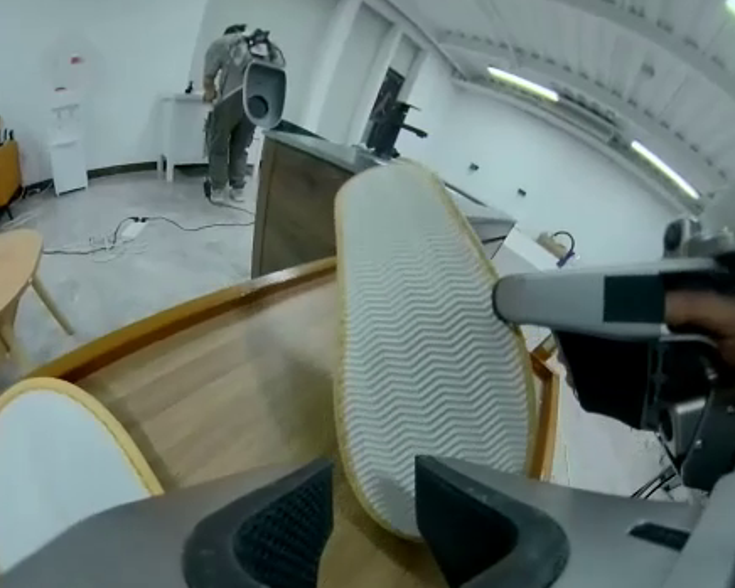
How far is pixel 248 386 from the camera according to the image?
0.15 m

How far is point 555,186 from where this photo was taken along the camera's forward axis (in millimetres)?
3828

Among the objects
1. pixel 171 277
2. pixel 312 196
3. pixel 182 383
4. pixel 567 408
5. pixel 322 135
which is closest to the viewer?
pixel 182 383

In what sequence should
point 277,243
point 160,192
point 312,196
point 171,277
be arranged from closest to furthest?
point 312,196
point 277,243
point 171,277
point 160,192

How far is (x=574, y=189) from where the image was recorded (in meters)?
3.66

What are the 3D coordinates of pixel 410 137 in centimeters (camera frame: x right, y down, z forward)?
(78.7, -298.2, 452.6)

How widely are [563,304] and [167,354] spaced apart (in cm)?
21.9

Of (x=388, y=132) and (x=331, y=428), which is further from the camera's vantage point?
(x=388, y=132)

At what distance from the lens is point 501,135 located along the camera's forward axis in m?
4.07

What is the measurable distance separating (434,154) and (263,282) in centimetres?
561.0

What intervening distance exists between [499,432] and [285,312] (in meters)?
0.18

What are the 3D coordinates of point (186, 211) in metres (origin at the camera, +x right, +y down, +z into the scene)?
(-1.302, -0.639, 1.630)

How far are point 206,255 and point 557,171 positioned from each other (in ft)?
17.14

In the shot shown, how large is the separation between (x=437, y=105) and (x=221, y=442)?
5.65 metres

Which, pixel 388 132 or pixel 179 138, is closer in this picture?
pixel 388 132

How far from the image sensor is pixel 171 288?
3.399ft

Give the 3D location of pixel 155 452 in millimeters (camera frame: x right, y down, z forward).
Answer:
(-114, 79, 96)

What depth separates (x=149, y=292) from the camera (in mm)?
970

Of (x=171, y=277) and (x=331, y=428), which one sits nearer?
(x=331, y=428)

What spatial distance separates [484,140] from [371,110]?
6.955ft

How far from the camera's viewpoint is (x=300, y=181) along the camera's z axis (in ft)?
1.64

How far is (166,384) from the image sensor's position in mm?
124

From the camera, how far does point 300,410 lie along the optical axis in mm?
151
